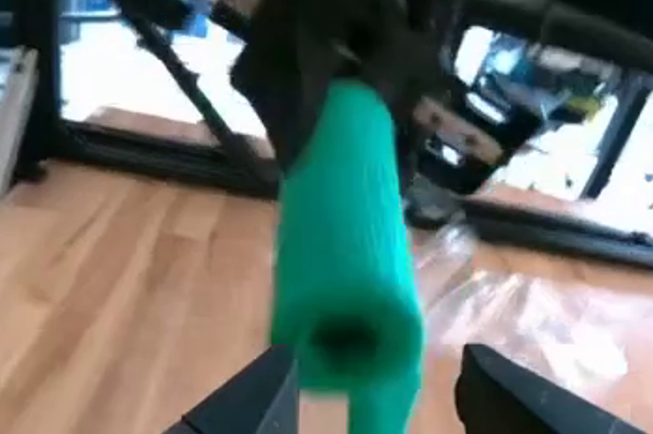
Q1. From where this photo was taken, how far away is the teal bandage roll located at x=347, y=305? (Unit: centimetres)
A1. 12.8

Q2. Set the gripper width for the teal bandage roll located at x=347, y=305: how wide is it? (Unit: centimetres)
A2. 3.2

